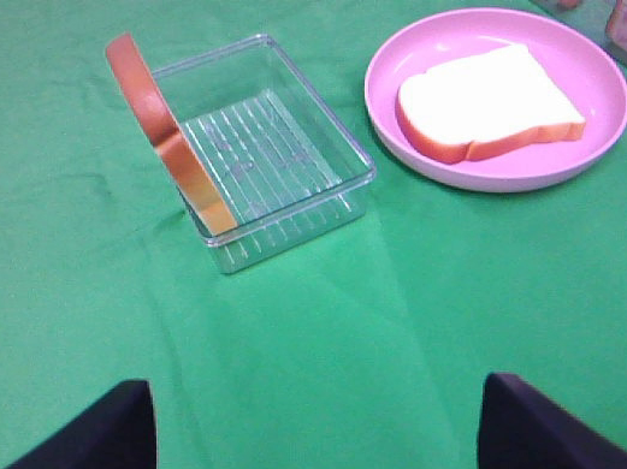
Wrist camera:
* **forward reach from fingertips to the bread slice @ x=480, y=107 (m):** 0.390
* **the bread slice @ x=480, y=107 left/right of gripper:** right
